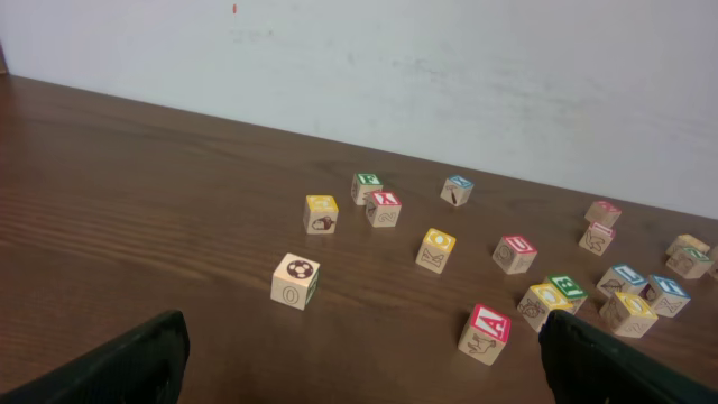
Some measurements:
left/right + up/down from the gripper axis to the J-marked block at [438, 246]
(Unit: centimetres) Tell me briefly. Move the gripper 7.7 cm right and 12.9 cm down.
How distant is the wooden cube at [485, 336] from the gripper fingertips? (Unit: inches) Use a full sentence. The distance separating the wooden cube at [485, 336] from the fingertips is 8.8 in.
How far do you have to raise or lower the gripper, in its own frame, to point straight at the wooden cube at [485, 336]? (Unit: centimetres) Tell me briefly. It's 14.6 cm down.
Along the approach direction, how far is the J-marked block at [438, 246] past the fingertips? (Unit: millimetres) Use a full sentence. Measured along the approach axis, the fingertips are short of the J-marked block at [438, 246] by 241 mm.
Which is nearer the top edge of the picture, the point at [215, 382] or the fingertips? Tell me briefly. The fingertips are closer to the top edge than the point at [215, 382].
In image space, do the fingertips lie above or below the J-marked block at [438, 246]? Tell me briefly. The fingertips appear below the J-marked block at [438, 246] in the image.
